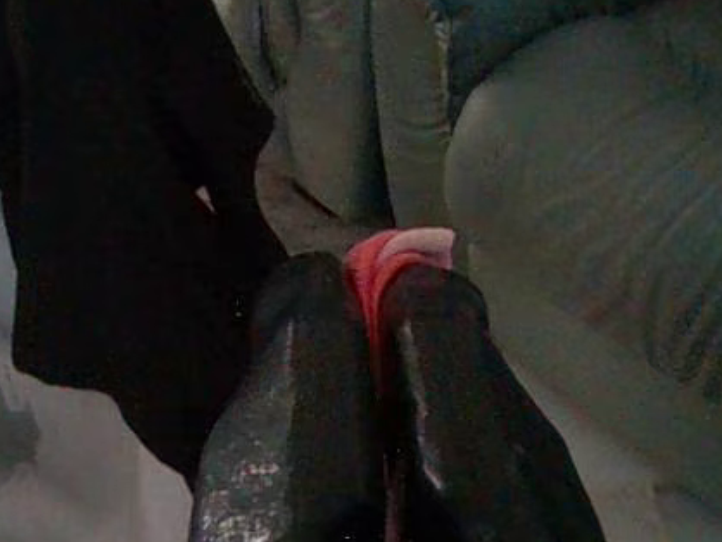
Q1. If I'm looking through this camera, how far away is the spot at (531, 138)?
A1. 64.0 cm

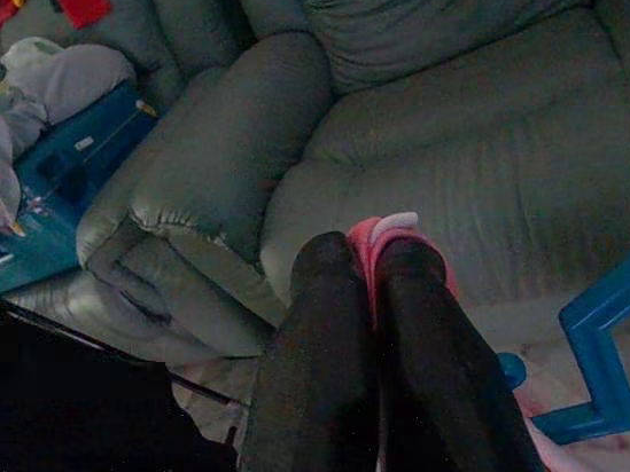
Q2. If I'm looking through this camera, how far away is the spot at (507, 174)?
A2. 52.3 cm

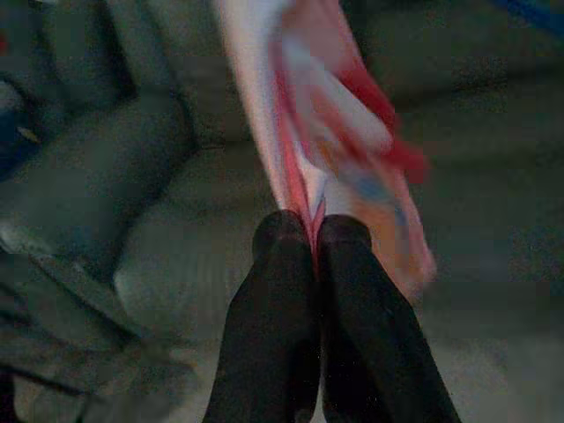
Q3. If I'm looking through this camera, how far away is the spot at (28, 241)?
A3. 62.0 cm

